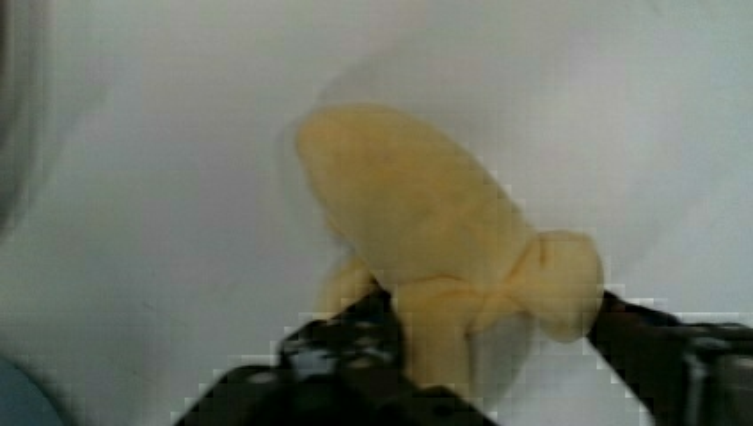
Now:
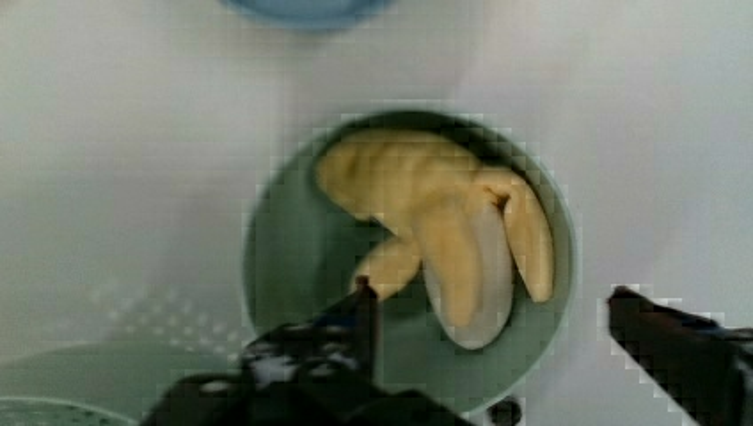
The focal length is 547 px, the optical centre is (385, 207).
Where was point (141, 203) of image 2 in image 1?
out of view
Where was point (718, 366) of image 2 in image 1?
on the gripper
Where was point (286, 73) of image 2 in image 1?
out of view
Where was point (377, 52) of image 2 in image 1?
out of view
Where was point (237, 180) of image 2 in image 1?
out of view
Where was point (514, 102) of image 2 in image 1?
out of view
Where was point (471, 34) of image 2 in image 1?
out of view
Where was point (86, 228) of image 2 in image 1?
out of view
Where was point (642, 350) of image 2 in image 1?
on the gripper
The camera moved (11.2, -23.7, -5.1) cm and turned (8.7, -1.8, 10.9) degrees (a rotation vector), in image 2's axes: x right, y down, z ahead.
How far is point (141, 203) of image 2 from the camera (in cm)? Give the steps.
Match in image 1: out of view, so can't triangulate
Depth by eye ≈ 28.0 cm
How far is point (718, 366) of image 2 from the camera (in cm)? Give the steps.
Match in image 1: it moves with the camera, so can't triangulate
Depth by eye ≈ 11.5 cm
